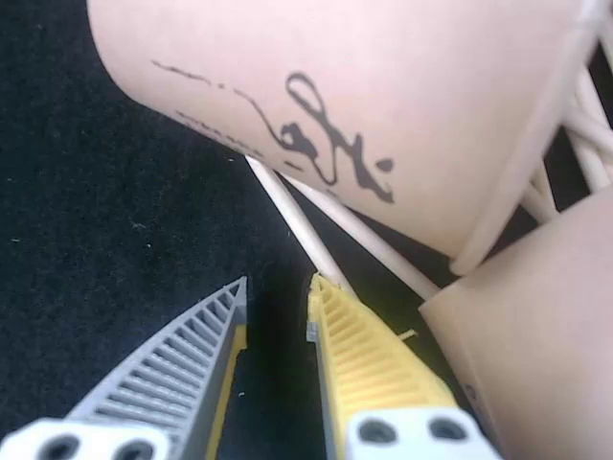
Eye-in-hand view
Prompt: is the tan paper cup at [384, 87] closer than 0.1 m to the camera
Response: Yes

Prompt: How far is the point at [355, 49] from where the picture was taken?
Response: 0.065 m

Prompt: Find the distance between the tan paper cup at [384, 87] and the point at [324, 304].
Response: 0.063 m

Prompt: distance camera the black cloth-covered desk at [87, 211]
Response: 0.132 m

